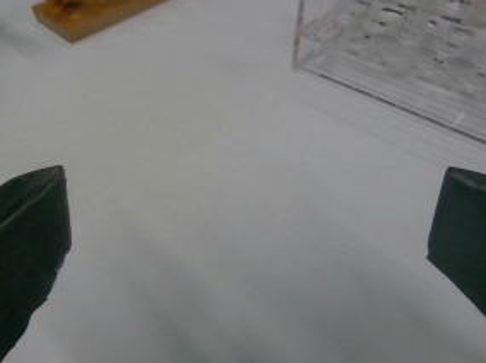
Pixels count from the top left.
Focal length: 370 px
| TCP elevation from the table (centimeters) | 8 |
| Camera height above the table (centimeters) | 16 |
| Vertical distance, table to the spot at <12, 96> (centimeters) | 0 |
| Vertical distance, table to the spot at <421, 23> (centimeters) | 6 |
